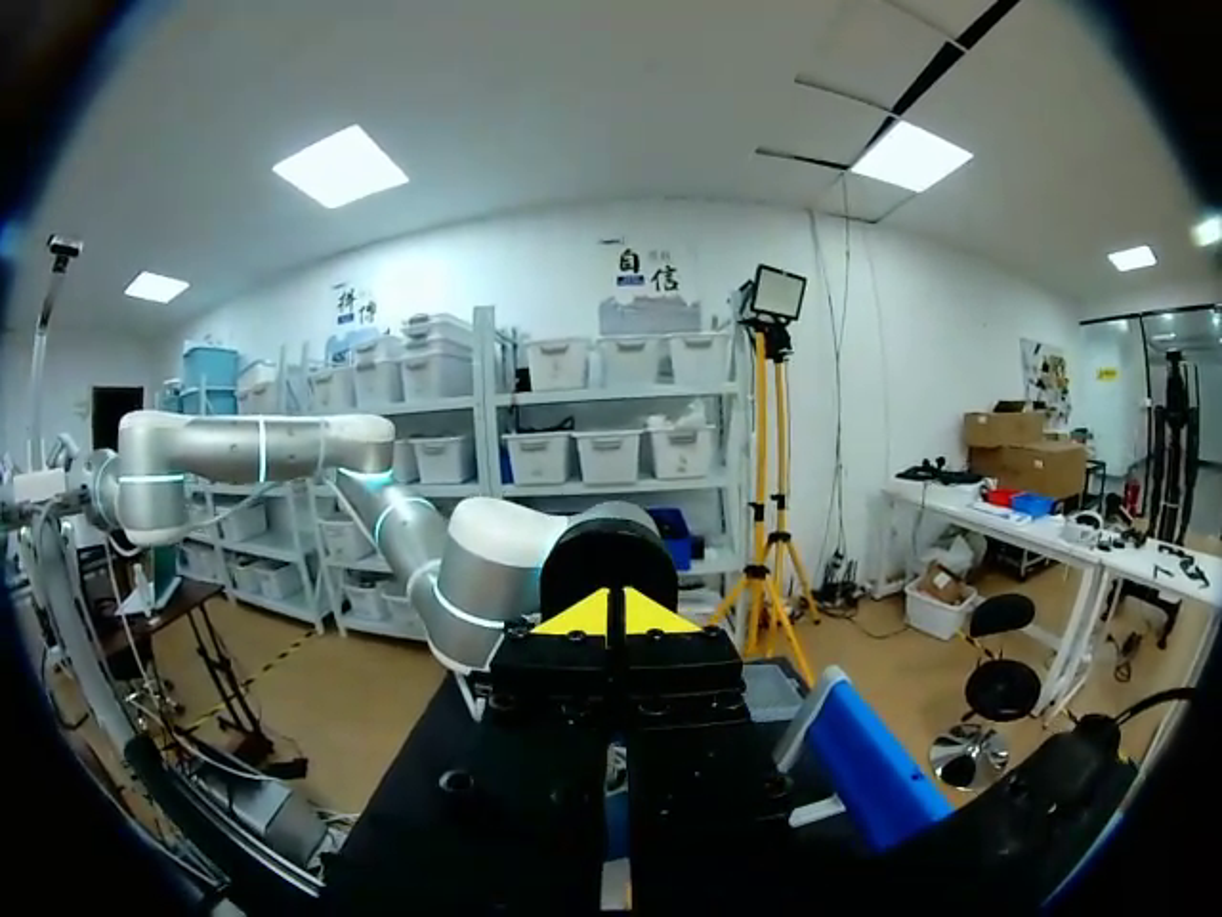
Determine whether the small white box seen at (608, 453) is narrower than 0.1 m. no
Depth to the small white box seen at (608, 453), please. 1.70 m
